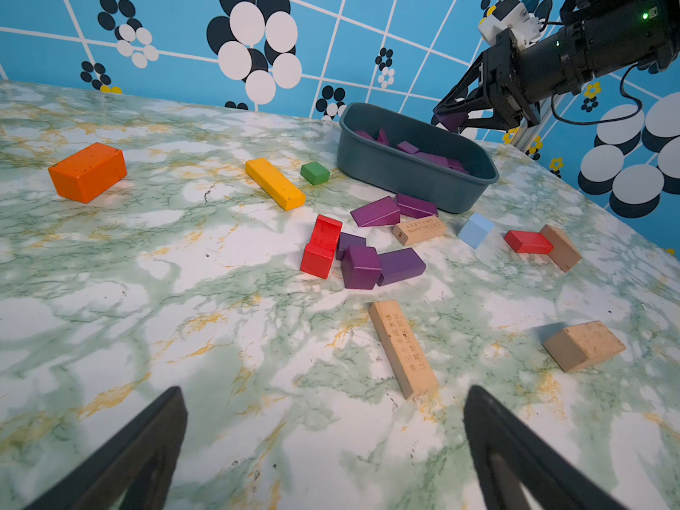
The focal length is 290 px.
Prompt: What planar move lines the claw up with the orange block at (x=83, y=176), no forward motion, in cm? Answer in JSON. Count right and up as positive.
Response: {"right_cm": -22.0, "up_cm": 1.7}

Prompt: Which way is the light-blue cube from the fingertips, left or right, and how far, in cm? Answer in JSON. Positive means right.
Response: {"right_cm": 20.9}

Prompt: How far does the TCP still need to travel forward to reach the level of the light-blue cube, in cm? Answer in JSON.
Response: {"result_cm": 27.7}

